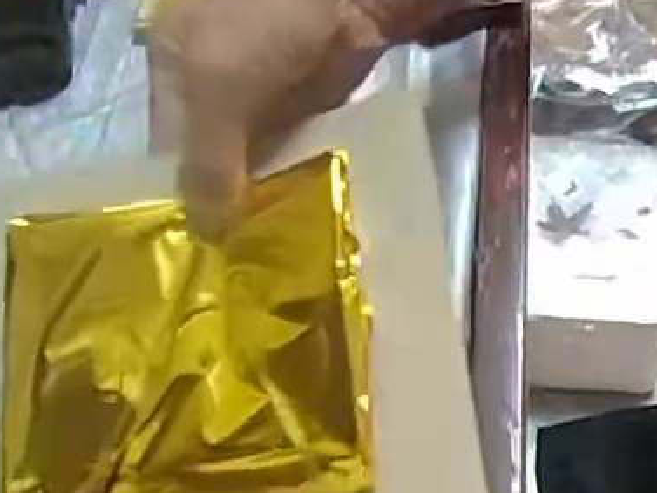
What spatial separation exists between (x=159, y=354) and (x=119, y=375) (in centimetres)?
1.6

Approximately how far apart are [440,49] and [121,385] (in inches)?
8.31

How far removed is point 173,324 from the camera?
384 millimetres

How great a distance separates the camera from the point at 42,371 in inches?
15.31

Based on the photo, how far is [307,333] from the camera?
1.157ft

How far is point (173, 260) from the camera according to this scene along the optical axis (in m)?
0.395

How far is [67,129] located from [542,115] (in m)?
0.688

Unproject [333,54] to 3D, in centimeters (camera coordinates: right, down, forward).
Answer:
(0.2, -7.3, 38.2)

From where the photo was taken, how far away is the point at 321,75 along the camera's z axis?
15.19 inches

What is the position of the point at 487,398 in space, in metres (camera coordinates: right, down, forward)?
(0.058, 0.054, 0.362)

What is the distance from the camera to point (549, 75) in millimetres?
1066

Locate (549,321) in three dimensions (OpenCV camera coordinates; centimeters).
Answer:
(22.7, 7.7, 101.4)

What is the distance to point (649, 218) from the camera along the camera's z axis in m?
1.051

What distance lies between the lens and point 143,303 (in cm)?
39.1

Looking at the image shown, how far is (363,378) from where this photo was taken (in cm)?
34.1
